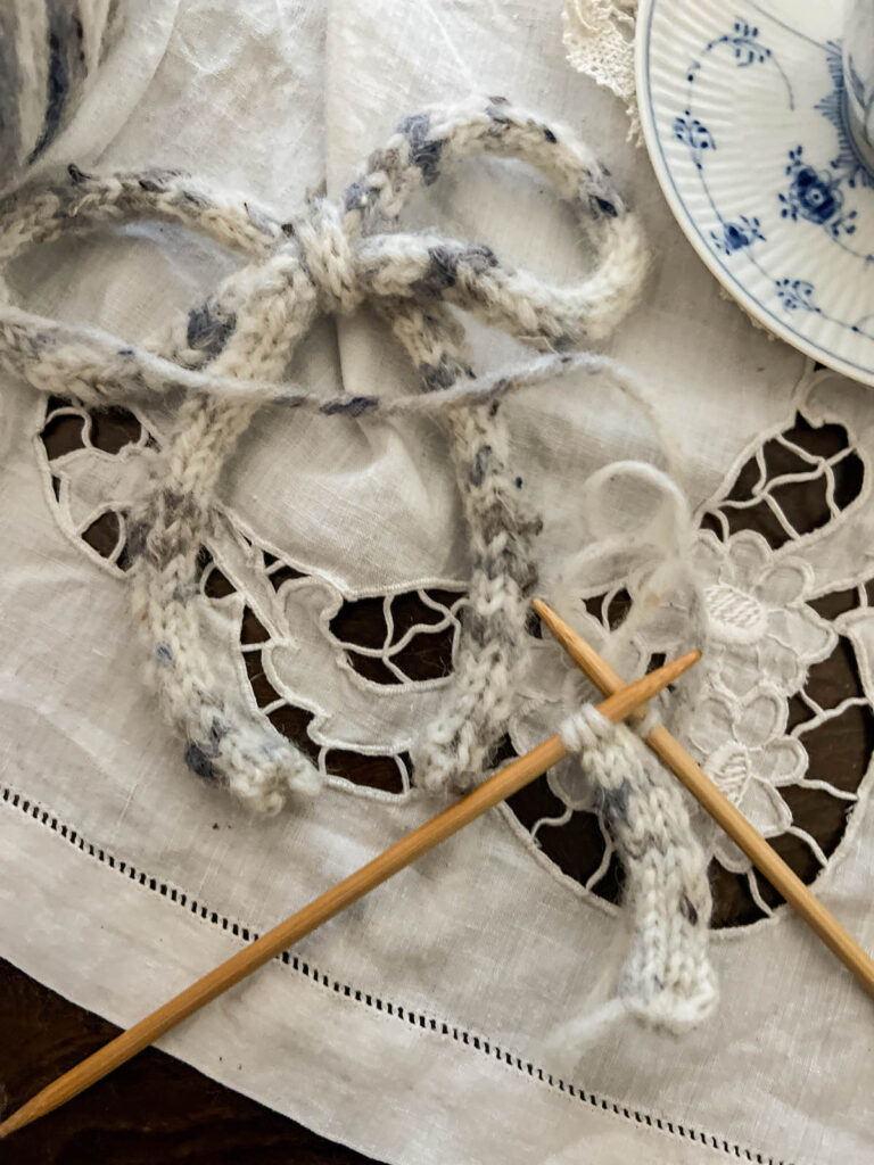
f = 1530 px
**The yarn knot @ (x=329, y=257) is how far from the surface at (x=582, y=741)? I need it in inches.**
5.1 in

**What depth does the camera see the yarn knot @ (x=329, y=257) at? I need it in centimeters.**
36.7 cm

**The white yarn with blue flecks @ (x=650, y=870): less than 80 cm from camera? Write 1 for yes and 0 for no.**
1

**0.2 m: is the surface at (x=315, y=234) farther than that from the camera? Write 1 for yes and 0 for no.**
1

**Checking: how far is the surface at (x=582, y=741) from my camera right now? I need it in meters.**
0.359 m

